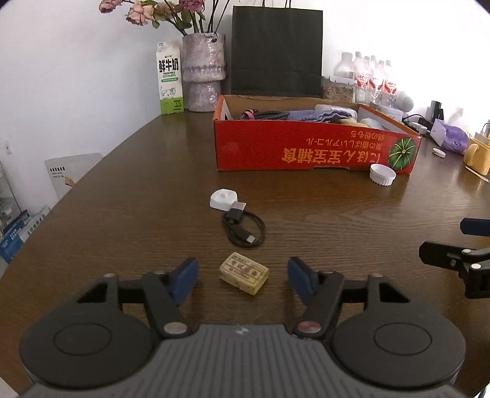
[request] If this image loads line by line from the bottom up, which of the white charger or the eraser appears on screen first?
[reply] The eraser.
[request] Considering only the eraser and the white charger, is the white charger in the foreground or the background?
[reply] The background.
